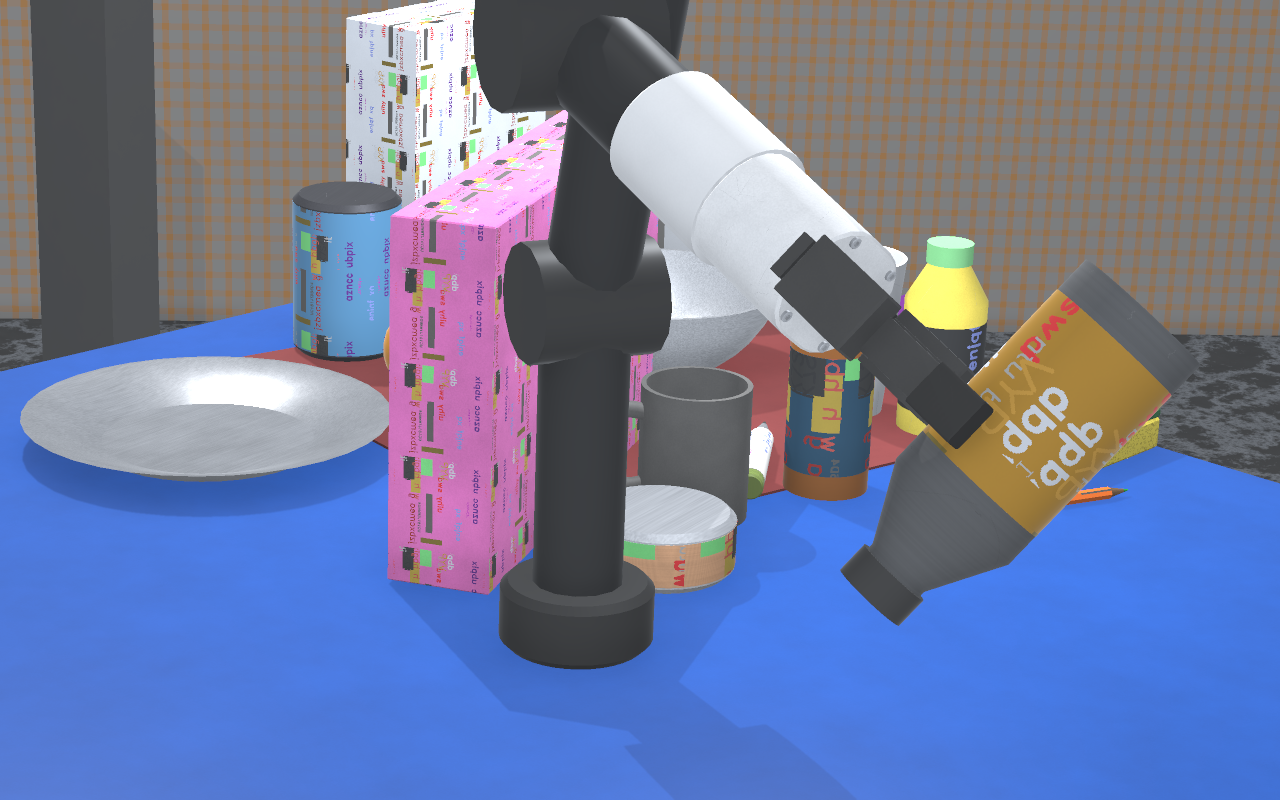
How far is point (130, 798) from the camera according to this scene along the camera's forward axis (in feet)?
4.064

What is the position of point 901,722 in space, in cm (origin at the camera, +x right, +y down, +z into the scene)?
(13.0, 16.0, 134.5)

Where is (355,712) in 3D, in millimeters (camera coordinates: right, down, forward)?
(-140, 154, 1333)

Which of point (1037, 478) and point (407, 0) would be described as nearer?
point (1037, 478)

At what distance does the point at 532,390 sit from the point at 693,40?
3521mm

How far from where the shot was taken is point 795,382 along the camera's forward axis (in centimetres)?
162.2

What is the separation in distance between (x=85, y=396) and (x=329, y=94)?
10.727 feet

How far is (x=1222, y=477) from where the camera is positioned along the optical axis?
5.583 ft

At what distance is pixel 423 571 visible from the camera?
148.2cm

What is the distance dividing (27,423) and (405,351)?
32.9 cm

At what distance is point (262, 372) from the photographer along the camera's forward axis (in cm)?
177.9

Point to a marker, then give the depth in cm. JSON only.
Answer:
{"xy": [759, 459], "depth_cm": 165.1}

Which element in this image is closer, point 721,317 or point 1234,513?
point 1234,513

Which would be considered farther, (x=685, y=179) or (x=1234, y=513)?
(x=1234, y=513)

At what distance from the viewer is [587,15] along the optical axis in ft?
3.718

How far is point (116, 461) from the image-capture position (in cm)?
163.6

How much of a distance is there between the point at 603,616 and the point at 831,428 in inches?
11.31

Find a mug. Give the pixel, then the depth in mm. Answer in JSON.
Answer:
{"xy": [695, 432], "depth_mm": 1554}

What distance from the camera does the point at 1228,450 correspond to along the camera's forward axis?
15.026ft
